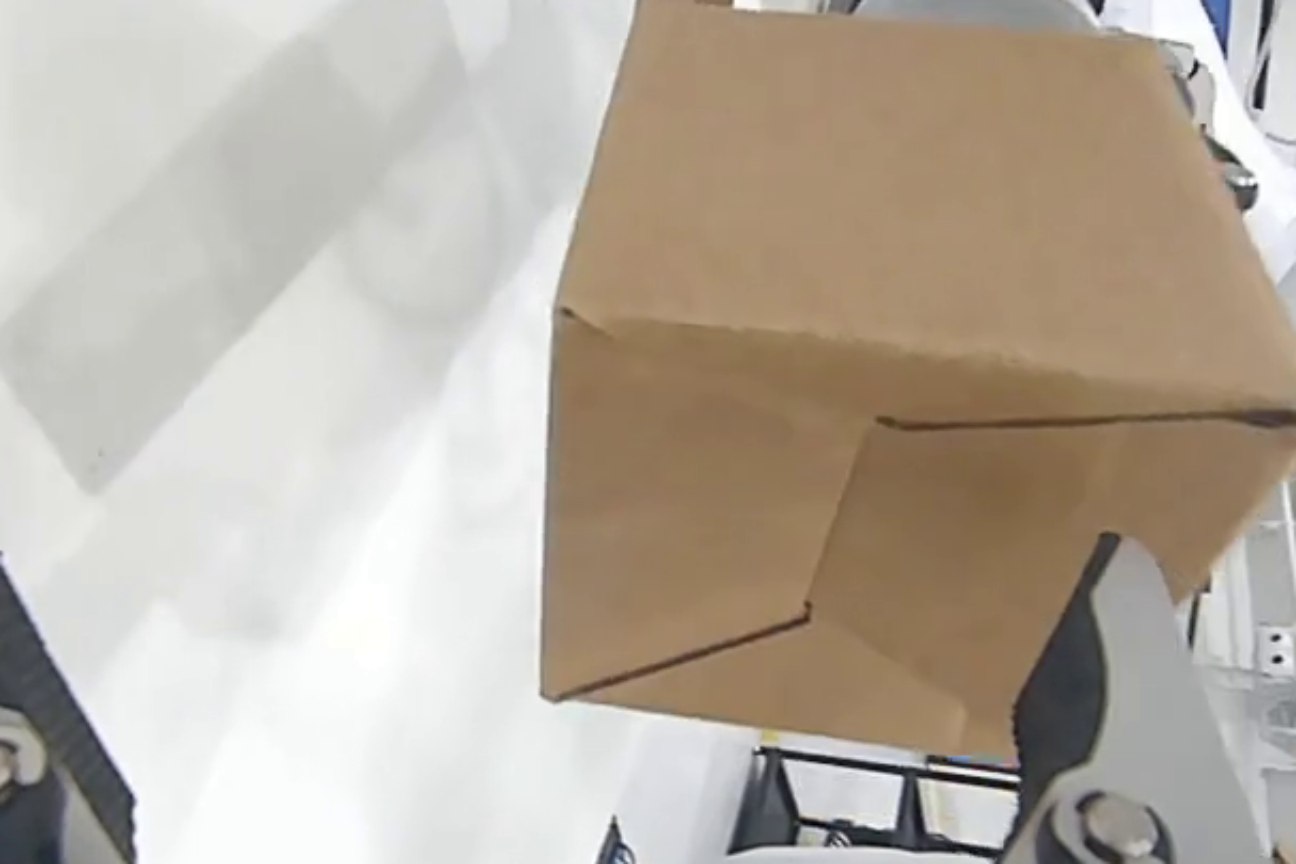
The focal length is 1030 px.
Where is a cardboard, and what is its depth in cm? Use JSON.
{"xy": [908, 314], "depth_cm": 10.4}
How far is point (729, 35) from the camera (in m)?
0.145
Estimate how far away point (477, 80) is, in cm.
31.2
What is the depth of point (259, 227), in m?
0.230
